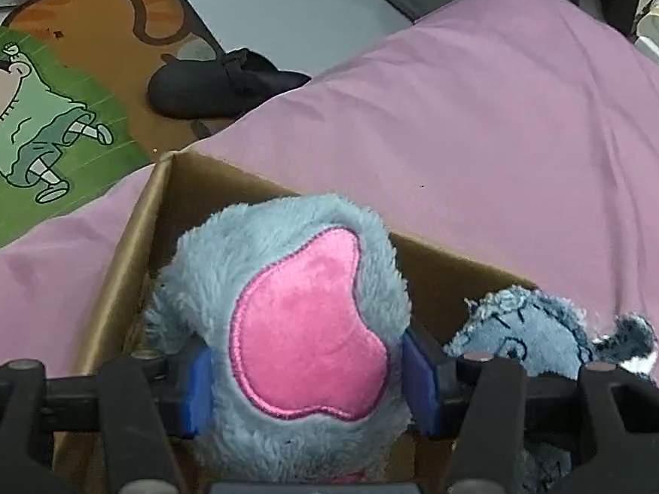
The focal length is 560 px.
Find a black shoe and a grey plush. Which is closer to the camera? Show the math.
Black shoe: at (233, 83), depth ≈ 90.4 cm
Grey plush: at (245, 444), depth ≈ 12.0 cm
Comparison: 12.0 < 90.4
Closer to the camera: grey plush
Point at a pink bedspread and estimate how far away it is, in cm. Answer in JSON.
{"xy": [505, 132], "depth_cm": 39.9}
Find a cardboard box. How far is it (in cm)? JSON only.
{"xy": [187, 186], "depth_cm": 19.0}
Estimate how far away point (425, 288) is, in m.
0.217
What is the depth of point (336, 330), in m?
0.131
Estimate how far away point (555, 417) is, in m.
0.092
